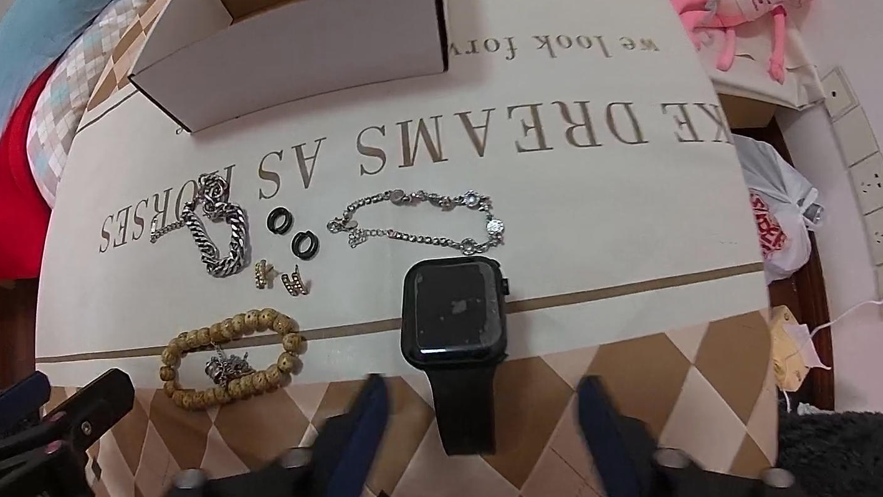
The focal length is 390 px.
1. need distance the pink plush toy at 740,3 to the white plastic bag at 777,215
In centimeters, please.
42.2 centimeters
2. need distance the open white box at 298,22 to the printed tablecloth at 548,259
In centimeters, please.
16.2 centimeters
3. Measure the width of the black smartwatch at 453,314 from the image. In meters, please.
0.032 meters
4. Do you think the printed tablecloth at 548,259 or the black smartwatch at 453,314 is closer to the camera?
the black smartwatch
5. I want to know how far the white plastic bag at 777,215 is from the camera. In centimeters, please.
44.1 centimeters
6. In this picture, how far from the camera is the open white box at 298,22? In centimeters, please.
13.2 centimeters
